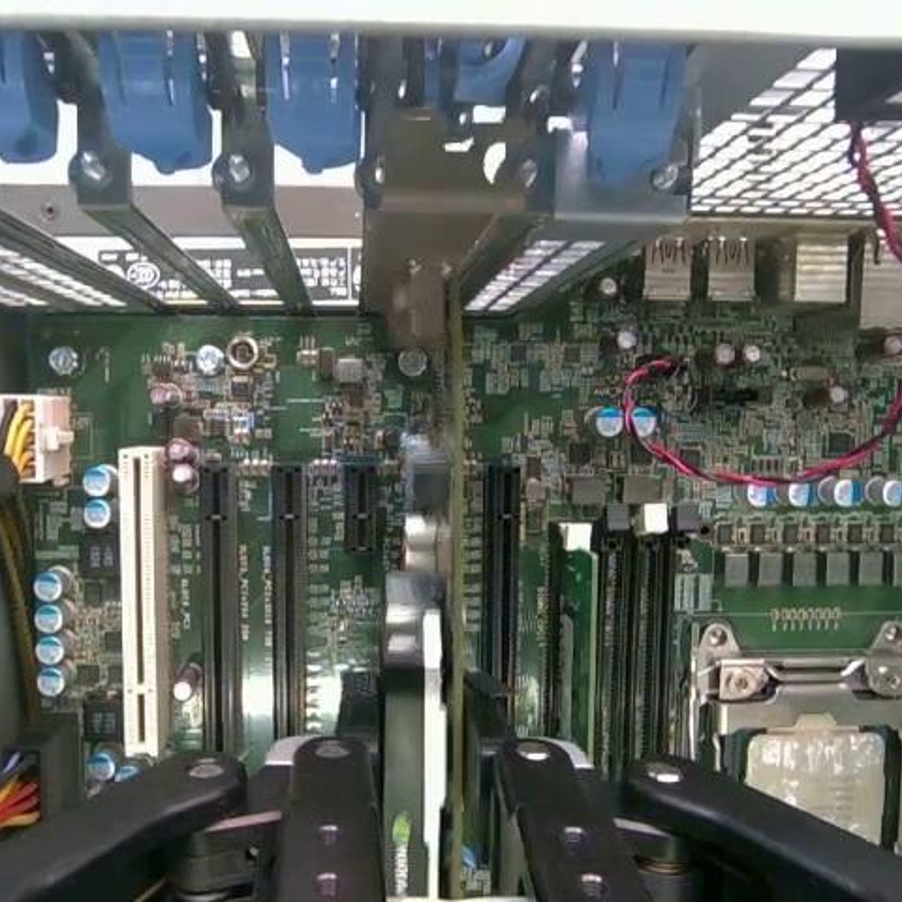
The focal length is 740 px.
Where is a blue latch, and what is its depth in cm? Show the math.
Pixel: (162, 93)
Edge pixels: (107, 109), (199, 90)
Size in the image = √((199 − 107)² + (109 − 90)²) = 94 px
True size ≈ 1.1 cm
Distance from the camera = focal length × true size / size in the image = 740 × 1.1 / 94 = 8.7 cm
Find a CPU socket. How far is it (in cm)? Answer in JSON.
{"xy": [810, 733], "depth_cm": 22.0}
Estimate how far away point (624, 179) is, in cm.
10.4
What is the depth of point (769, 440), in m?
0.22
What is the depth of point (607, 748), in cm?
22.3
